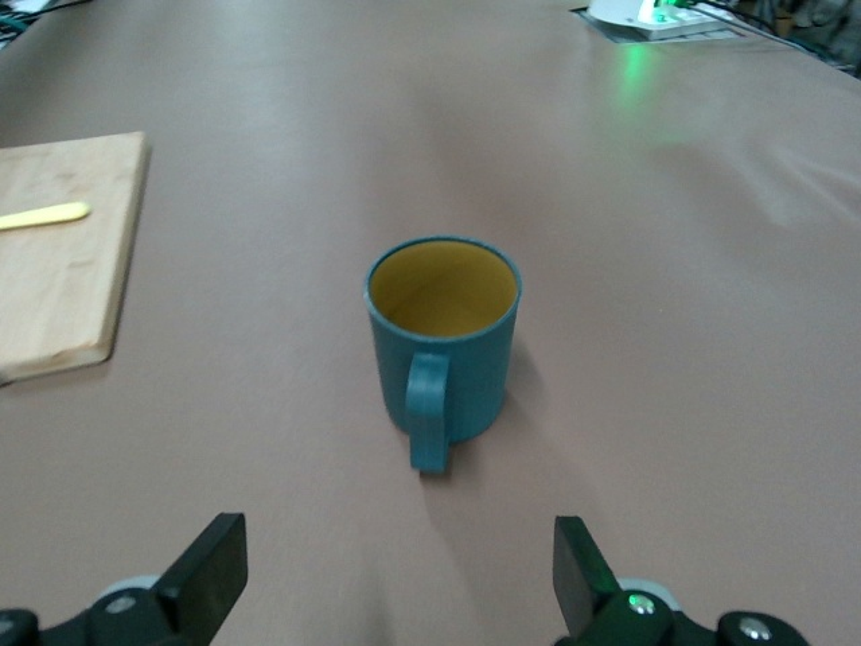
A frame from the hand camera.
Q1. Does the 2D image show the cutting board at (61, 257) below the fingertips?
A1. No.

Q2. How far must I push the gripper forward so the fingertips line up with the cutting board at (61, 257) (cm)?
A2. Estimated 25.3 centimeters.

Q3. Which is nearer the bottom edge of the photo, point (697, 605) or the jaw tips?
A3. Point (697, 605) is nearer the bottom of the photo than the jaw tips.

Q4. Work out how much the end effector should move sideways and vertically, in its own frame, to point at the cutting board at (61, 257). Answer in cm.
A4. Move the gripper 28.5 centimeters to the left and 9.7 centimeters up.

